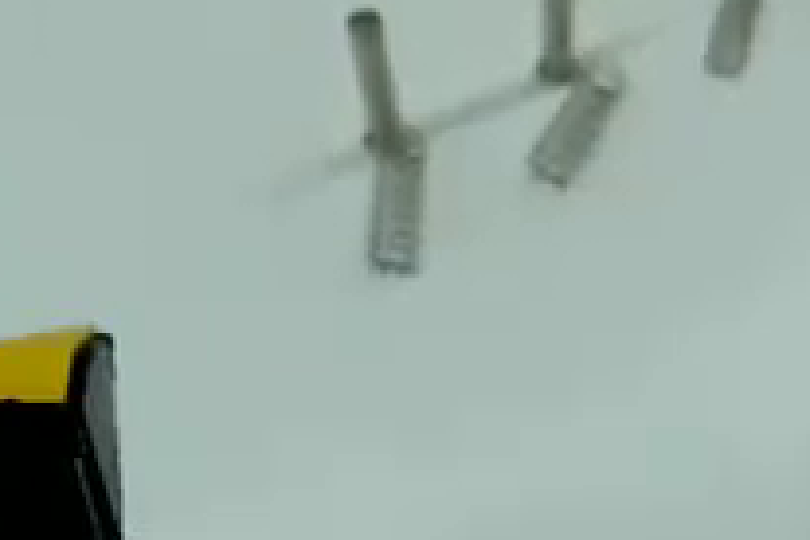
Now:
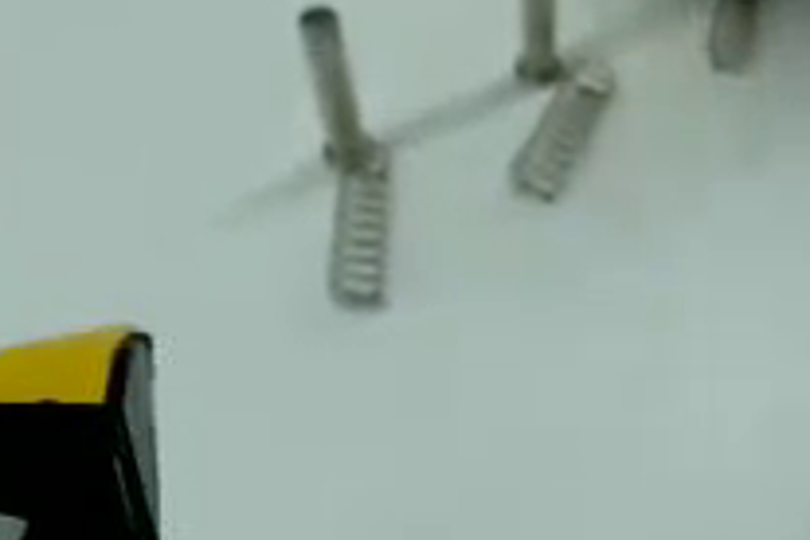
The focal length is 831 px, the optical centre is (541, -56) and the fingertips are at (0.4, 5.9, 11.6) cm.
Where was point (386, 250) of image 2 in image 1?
[420, 231]
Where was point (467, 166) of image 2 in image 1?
[492, 154]
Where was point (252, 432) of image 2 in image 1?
[292, 390]
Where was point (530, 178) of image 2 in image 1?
[545, 166]
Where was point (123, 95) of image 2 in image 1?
[178, 87]
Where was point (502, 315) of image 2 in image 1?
[520, 287]
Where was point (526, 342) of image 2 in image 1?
[540, 311]
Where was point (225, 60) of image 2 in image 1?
[273, 56]
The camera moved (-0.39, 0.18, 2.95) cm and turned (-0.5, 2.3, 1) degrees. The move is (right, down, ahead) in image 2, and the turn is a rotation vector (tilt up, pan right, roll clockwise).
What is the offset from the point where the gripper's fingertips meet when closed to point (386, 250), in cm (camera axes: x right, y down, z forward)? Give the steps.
In image 1: (420, 231)
Lens distortion: too large to triangulate
Depth by eye: about 22.8 cm
Right of the camera: about -4.5 cm
Down from the camera: about 8.9 cm
Offset = (right, down, depth) - fingertips = (-4.5, 8.9, 22.8) - (0.4, 5.9, 11.6) = (-4.9, 3.0, 11.2) cm
Is that point where the fingertips would close? no
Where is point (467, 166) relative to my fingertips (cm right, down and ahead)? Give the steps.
In image 1: (492, 154)
Lens distortion: small
Without the rotation = (492, 154) rotated by (0.5, -2.3, -1) degrees = (462, 148)
Disparity in y = 148 - 166 = -18 px
Pixels from centre = 148 - (-56) = 204 px
Depth = (focal length * move down - pixels from centre * move ahead) / disparity = (831 * 0.18 - 204 * 2.95) / (-18) = (149.58 - 601.8) / (-18) = -452.22 / (-18) = 25.1 cm
Right of the camera: about -2.3 cm
Down from the camera: about 6.9 cm
Offset = (right, down, depth) - fingertips = (-2.3, 6.9, 25.1) - (0.4, 5.9, 11.6) = (-2.7, 1.0, 13.5) cm
Is that point where the fingertips would close? no
